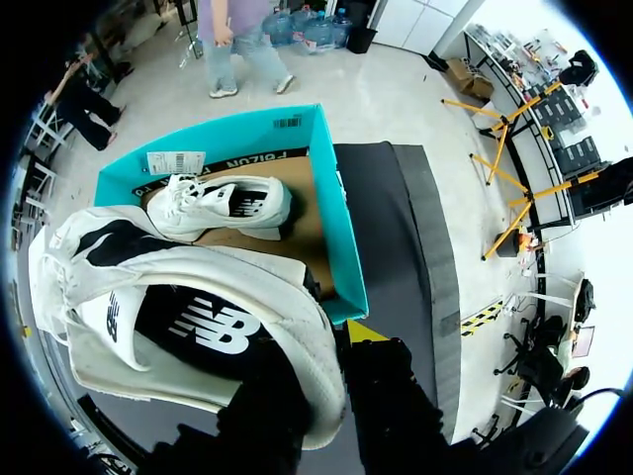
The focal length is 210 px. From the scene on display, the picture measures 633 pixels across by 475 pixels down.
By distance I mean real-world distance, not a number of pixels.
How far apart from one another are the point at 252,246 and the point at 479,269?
1640 millimetres

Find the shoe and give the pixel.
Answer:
[198, 327]

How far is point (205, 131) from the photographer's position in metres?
0.225

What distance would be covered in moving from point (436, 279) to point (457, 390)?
1.170 feet

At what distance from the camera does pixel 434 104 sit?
1483mm

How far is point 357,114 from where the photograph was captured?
129.0 cm

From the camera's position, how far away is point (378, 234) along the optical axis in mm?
398

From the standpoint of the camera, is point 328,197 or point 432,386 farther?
point 432,386

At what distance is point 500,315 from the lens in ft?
4.452

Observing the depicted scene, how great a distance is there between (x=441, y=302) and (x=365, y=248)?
21.9 centimetres

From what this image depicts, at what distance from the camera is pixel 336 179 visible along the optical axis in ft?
0.765

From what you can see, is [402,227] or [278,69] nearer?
[402,227]

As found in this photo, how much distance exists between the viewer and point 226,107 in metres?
1.123

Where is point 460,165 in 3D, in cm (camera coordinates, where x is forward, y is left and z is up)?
(141.2, -108.3, 65.2)

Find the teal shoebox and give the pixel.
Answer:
(341, 258)

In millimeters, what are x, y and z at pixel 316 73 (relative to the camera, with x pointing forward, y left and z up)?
(1287, 124, 1396)

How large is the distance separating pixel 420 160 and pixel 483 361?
6.266 ft

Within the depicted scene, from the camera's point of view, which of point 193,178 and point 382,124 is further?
point 382,124

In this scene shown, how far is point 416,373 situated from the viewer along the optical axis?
37.8cm
